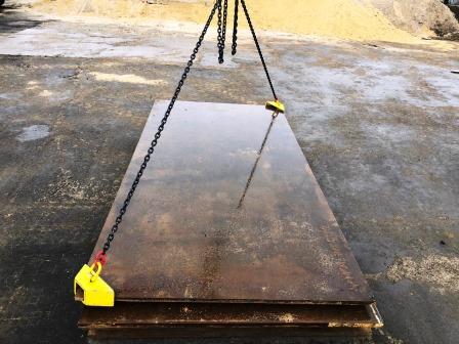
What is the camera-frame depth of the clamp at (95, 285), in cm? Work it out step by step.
Opposite edges: (97, 261), (97, 306)
Physical span parallel to the image plane: about 22.5 cm
Span in the image = 306 - 261 = 45 px
Focal length: about 370 px
Depth = focal length * physical span / span in the image = 370 * 22.5 / 45 = 185.0 cm
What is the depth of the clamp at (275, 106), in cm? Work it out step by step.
Opposite edges: (265, 102), (285, 108)
Physical span parallel to the image plane: about 23.9 cm
Span in the image = sqrt((285 - 265)^2 + (108 - 102)^2) = 21 px
Depth = focal length * physical span / span in the image = 370 * 23.9 / 21 = 421.1 cm
